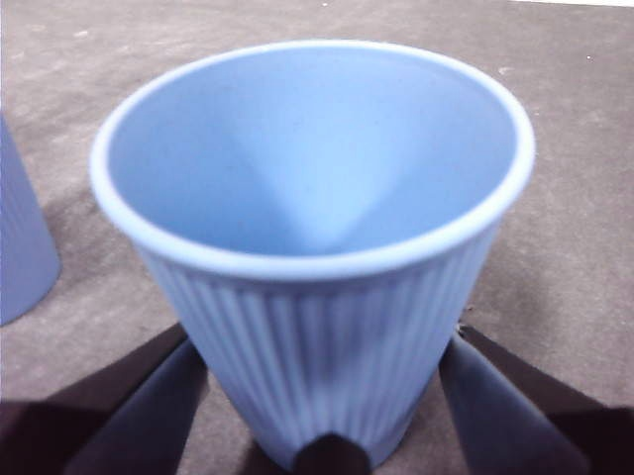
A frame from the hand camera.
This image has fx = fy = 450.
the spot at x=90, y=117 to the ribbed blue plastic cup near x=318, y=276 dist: 33 centimeters
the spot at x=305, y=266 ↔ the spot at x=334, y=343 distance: 2 centimeters
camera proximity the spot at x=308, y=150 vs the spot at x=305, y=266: The spot at x=305, y=266
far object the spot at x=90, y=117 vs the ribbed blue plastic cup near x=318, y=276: The spot at x=90, y=117
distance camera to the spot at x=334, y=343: 7 centimeters
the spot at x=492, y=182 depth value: 8 centimeters
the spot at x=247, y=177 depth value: 12 centimeters
